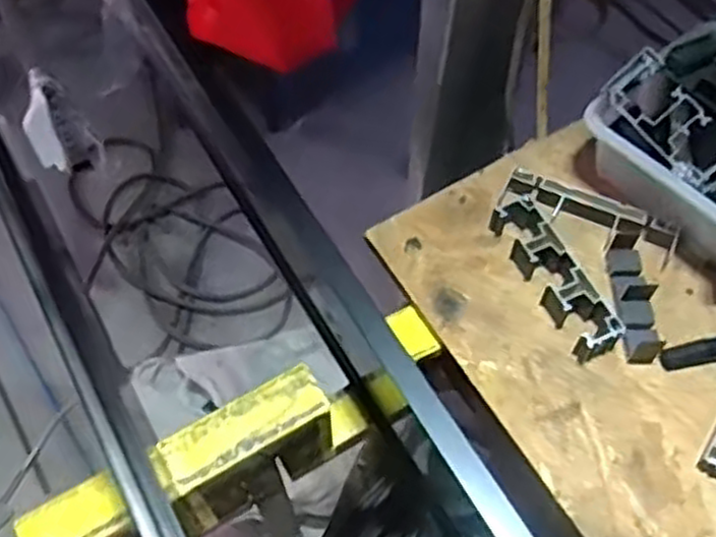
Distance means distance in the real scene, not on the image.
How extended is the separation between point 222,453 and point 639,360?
31.4 cm

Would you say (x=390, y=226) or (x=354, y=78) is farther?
(x=354, y=78)

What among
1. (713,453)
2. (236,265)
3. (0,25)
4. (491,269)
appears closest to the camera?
(713,453)

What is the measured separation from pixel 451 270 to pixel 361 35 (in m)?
1.252

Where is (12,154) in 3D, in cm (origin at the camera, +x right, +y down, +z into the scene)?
(-91.9, -30.5, 201.6)

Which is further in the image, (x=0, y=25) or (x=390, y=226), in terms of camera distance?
(x=0, y=25)

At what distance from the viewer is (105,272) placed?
1716 mm

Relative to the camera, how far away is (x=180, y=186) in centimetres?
182.0

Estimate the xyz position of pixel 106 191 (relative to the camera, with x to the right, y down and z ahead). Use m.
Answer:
(-0.588, -0.179, 1.777)

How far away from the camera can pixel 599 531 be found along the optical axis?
1.715 feet

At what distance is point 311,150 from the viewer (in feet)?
6.214

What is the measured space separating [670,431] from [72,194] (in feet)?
5.000

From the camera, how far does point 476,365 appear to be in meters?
0.584

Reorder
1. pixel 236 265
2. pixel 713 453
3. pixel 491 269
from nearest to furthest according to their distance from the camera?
pixel 713 453 < pixel 491 269 < pixel 236 265

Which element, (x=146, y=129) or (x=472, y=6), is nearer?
(x=472, y=6)

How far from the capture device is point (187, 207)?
1847 millimetres

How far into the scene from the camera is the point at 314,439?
2.074 ft

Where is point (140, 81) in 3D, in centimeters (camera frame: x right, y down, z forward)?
(-51.4, -44.2, 180.2)

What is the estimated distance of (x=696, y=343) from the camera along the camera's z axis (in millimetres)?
582

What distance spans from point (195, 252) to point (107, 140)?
1.213 ft

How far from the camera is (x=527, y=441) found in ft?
1.802

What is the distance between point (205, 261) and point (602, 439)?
130.0 centimetres

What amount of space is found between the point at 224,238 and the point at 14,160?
0.669 m
